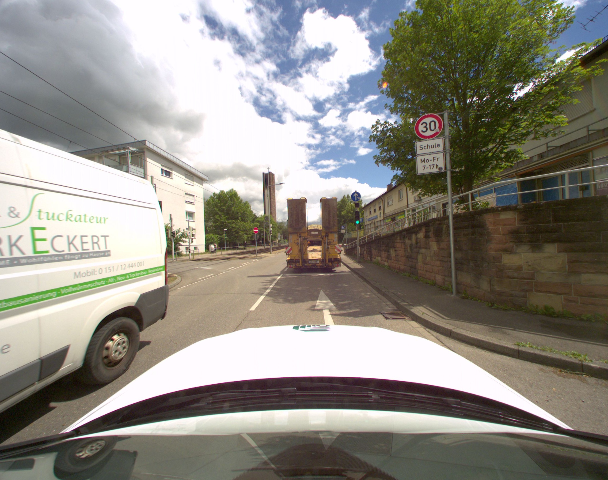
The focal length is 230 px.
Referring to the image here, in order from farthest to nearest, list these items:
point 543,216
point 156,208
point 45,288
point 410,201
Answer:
point 410,201 → point 543,216 → point 156,208 → point 45,288

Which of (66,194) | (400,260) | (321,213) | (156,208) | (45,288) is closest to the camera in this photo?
(45,288)

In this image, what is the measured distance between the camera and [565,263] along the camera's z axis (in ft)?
11.9

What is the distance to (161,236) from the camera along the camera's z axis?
11.2 ft

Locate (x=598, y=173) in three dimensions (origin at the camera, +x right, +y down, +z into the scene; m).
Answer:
(11.07, -2.46, 8.66)

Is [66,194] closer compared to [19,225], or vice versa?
[19,225]

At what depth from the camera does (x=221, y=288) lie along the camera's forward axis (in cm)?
757

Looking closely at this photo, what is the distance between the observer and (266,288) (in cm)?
733

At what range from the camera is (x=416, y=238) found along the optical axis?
7278 mm

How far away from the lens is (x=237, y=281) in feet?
28.9

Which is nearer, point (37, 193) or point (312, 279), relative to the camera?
point (37, 193)

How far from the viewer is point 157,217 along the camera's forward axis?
3.38 m

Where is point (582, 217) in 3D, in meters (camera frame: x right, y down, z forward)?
(4.20, -0.32, 3.49)

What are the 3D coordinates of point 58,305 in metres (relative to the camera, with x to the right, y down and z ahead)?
(-2.17, 0.58, 1.98)

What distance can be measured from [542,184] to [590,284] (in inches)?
464

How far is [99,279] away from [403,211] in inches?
1120

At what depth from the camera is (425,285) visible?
6.25 meters

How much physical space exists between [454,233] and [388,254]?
15.4 feet

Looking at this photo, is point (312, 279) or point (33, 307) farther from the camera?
point (312, 279)

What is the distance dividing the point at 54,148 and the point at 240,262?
15.6m

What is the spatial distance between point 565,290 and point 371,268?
6.92m

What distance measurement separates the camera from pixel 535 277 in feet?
12.7

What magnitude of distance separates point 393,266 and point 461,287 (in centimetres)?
420
